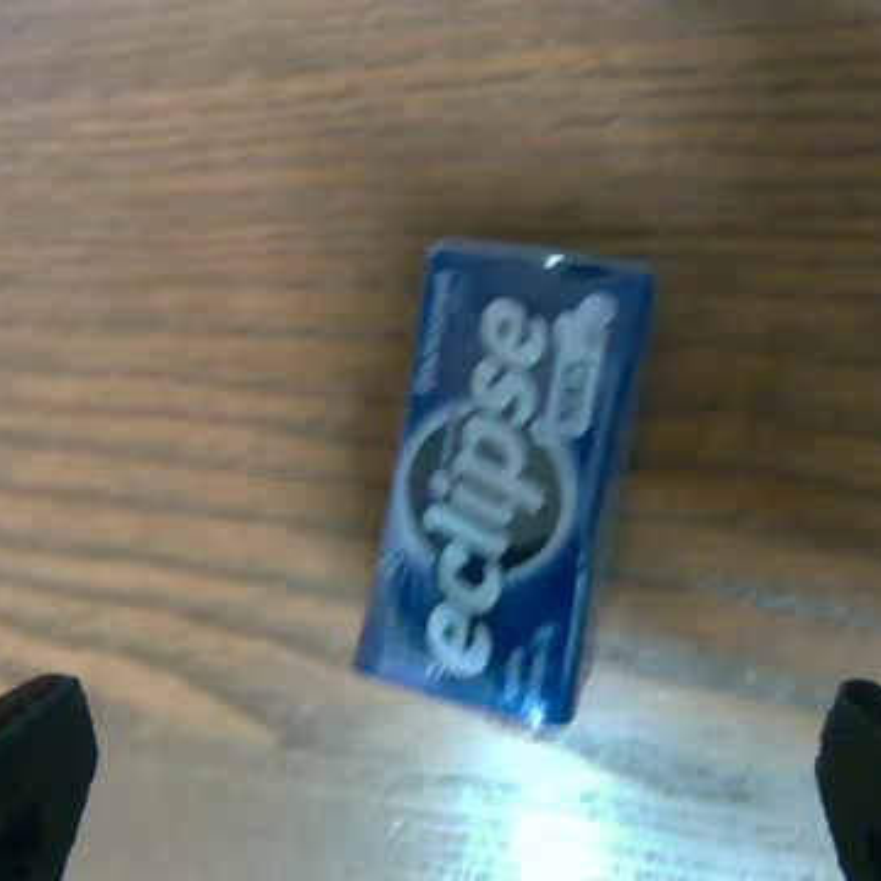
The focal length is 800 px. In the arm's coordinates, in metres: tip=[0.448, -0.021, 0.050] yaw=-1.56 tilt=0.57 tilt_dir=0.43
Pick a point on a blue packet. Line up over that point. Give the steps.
Blue packet: pixel (532, 338)
Spot straight below the gripper: (497, 663)
Offset right in the picture ~ 0.007 m
Offset up in the picture ~ 0.053 m
Picture right, in the arm's axes = (cos(yaw), sin(yaw)) = (cos(-1.56), sin(-1.56)) = (0.011, -1.000)
Picture up, in the arm's axes = (-sin(yaw), cos(yaw)) = (1.000, 0.011)
Move = offset right * picture right + offset up * picture up = 0.007 * (0.011, -1.000) + 0.053 * (1.000, 0.011) = (0.053, -0.006) m
Target = tip + move = (0.448, -0.021) + (0.053, -0.006) = (0.501, -0.027) m
Length of the move = sqrt(0.053**2 + (-0.006)**2) = 0.053 m
Lined up before the move (within 0.02 m)? 0.053 >= 0.02, so no
